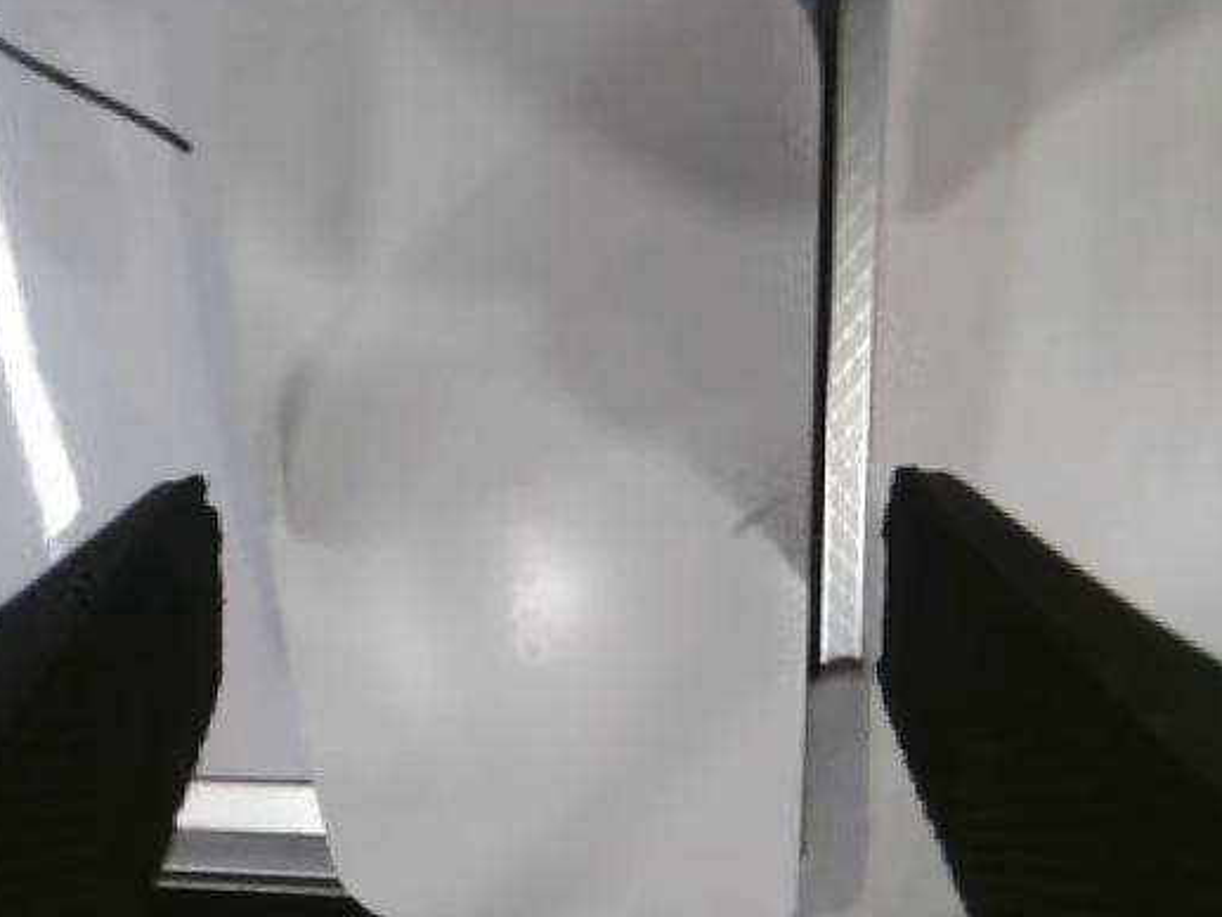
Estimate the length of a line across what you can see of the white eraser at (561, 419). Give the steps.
Actual size: about 6.1 cm
Endpoints: (247, 419), (804, 419)
Size in pixels = 804 - 247 = 557 px
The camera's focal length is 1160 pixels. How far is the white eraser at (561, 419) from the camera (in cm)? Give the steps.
Depth = focal length * actual size / size in pixels = 1160 * 6.1 / 557 = 12.7 cm
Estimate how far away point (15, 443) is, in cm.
17.1
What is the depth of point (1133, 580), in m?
0.177
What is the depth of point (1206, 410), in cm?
16.5
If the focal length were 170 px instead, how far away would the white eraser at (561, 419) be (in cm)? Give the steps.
Depth = focal length * actual size / size in pixels = 170 * 6.1 / 557 = 1.9 cm
